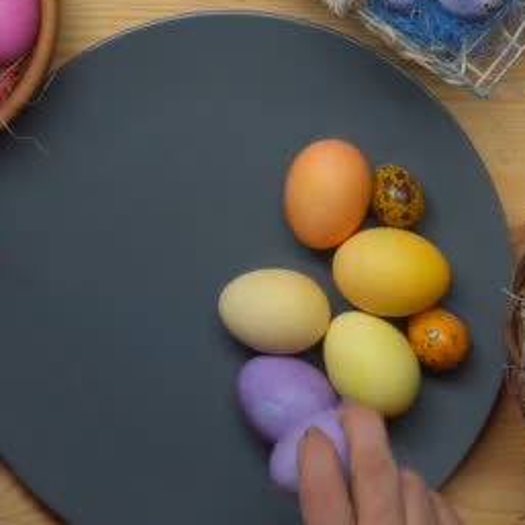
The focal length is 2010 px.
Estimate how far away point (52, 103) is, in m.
1.053
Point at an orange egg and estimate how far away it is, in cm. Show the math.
Position in the image: (327, 193)
Opposite edges: (313, 248), (340, 139)
Size in pixels = sqrt((340 - 313)^2 + (248 - 139)^2) = 112 px
Real size: about 5.6 cm
Depth = focal length * real size / size in pixels = 2010 * 5.6 / 112 = 100.5 cm
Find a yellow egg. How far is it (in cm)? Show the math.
Position in the image: (391, 272)
Opposite edges: (333, 264), (450, 278)
Size in pixels = sqrt((450 - 333)^2 + (278 - 264)^2) = 118 px
Real size: about 5.9 cm
Depth = focal length * real size / size in pixels = 2010 * 5.9 / 118 = 100.5 cm
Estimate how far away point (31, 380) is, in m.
1.051
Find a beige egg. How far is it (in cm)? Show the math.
Position in the image: (276, 311)
Opposite edges: (219, 303), (331, 317)
Size in pixels = sqrt((331 - 219)^2 + (317 - 303)^2) = 113 px
Real size: about 5.7 cm
Depth = focal length * real size / size in pixels = 2010 * 5.7 / 113 = 101.4 cm
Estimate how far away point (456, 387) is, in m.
1.033
